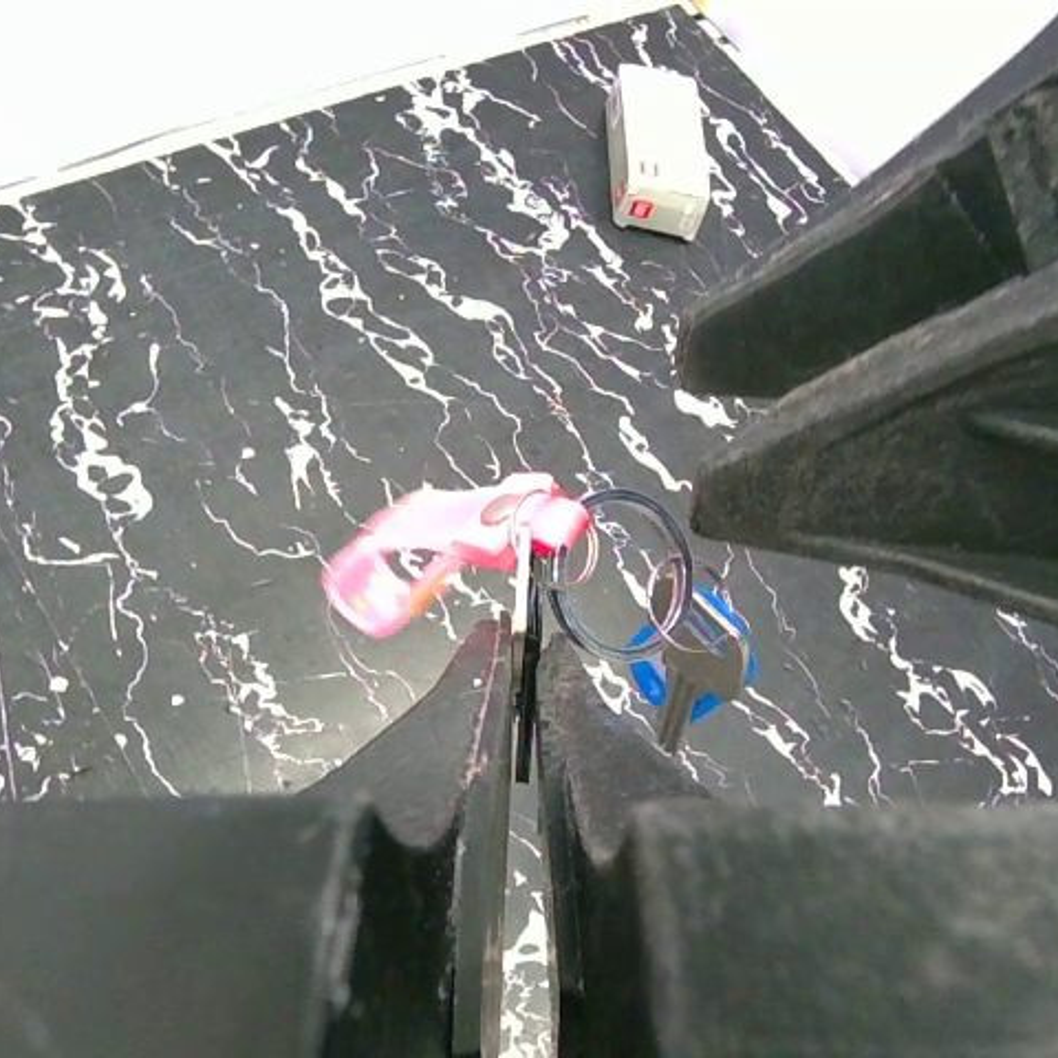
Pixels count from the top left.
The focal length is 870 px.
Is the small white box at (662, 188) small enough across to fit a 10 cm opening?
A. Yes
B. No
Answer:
A. Yes
